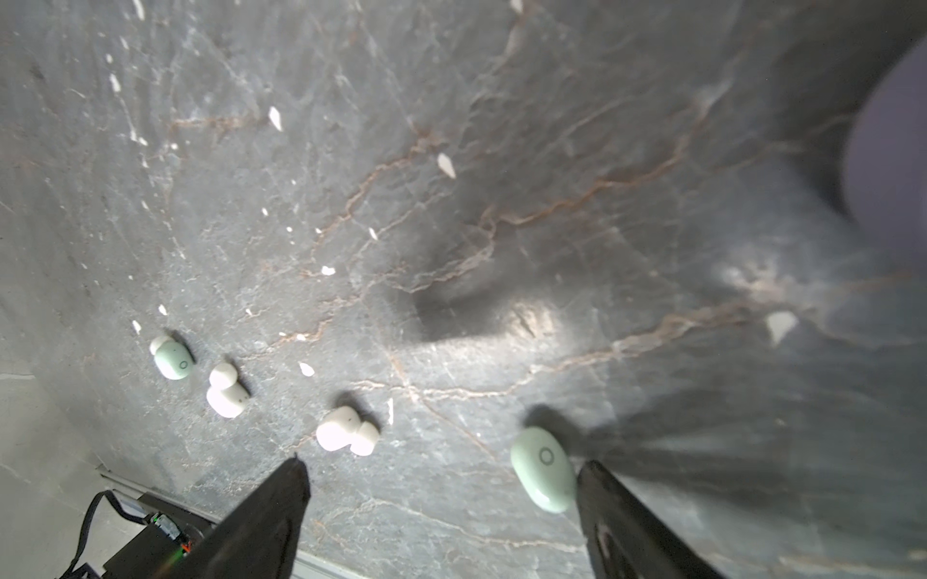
Input: offset fingertips→the glossy mint earbud at (542, 465), gripper frame, all three axes
Report lengths in cm.
Output: Right: 3.0 cm, up: 0.1 cm, forward: 0.2 cm.
